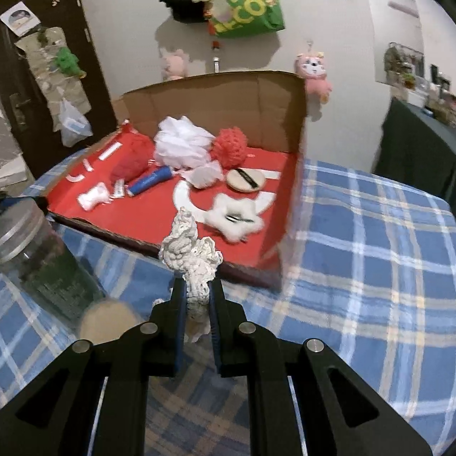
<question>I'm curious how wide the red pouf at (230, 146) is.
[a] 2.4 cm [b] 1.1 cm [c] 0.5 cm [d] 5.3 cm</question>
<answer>[d] 5.3 cm</answer>
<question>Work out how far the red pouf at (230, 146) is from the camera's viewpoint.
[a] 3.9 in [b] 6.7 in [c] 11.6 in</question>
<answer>[c] 11.6 in</answer>
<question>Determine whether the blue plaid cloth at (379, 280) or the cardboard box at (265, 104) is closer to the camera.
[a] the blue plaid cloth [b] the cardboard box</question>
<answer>[a] the blue plaid cloth</answer>
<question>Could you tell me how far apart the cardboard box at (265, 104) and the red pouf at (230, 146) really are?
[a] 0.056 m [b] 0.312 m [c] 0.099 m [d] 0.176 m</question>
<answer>[c] 0.099 m</answer>
